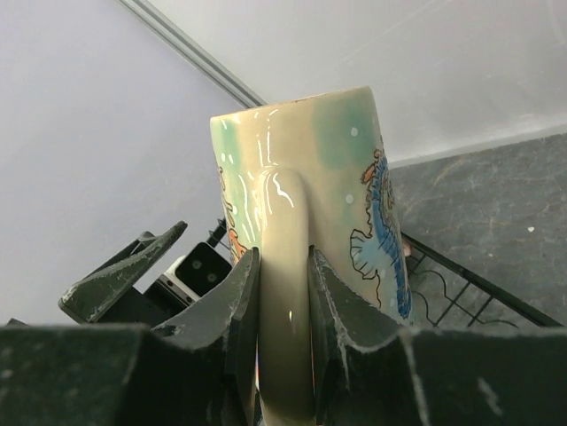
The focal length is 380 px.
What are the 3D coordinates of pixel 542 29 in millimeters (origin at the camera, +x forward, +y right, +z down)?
(433, 298, -210)

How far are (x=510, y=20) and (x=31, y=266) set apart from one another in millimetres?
810

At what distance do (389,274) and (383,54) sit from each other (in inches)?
19.62

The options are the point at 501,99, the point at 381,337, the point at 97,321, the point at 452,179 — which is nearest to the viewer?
the point at 381,337

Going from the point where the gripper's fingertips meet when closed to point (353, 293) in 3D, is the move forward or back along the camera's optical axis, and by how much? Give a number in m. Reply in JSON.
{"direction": "back", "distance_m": 0.053}

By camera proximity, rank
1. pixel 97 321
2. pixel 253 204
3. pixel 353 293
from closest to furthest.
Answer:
pixel 353 293, pixel 253 204, pixel 97 321

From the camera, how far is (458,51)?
1.681ft

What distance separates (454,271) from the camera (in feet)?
1.445

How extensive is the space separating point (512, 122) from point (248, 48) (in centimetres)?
47.9

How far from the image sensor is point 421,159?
0.718 m

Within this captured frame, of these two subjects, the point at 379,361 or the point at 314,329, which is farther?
the point at 314,329

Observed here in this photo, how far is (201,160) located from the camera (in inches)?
32.29

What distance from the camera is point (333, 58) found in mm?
642

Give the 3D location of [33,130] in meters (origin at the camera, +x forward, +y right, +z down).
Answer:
(0.680, -0.443, -0.145)

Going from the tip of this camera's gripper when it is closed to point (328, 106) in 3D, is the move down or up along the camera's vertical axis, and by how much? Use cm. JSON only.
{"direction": "up", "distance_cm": 5.8}

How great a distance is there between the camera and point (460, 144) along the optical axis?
0.647 meters

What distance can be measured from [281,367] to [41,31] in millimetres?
805

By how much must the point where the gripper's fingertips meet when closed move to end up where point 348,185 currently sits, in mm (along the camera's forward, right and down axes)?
(4, 26, -28)

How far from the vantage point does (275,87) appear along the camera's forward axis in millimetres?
801

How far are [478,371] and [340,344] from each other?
0.129 feet

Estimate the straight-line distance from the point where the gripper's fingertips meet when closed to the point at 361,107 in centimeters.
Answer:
6.7

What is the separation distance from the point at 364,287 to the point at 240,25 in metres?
0.652

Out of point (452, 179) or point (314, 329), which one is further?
point (452, 179)

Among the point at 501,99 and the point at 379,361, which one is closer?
the point at 379,361

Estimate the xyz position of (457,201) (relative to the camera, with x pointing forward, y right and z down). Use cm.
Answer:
(58.0, 26.6, -1.8)

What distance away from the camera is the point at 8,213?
0.659 meters

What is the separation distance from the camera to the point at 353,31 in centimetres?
57.4
